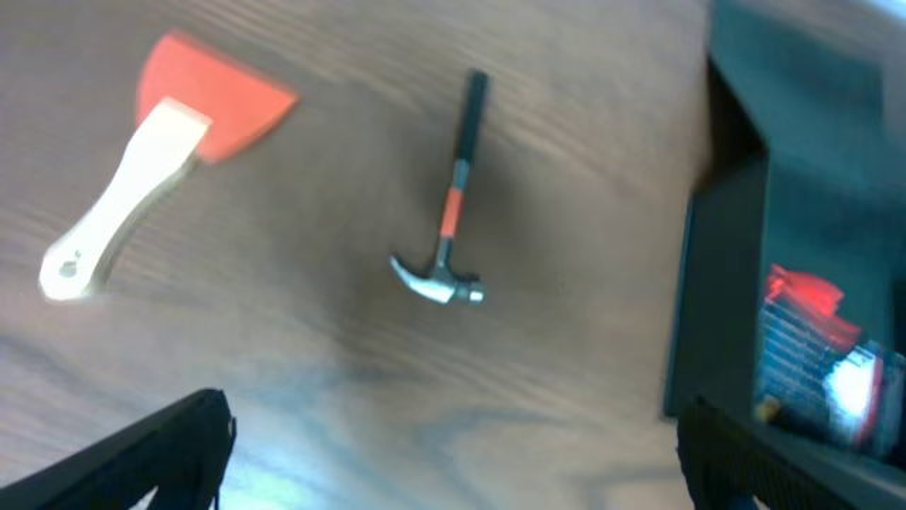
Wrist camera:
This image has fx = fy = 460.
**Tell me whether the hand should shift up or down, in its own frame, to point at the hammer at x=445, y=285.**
down

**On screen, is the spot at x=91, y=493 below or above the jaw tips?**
below

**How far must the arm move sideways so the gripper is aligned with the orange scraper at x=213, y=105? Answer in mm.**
left: 162 mm

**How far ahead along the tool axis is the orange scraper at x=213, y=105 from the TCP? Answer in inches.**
9.6 in

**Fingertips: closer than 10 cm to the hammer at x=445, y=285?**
no

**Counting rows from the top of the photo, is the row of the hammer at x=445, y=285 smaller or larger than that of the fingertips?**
smaller

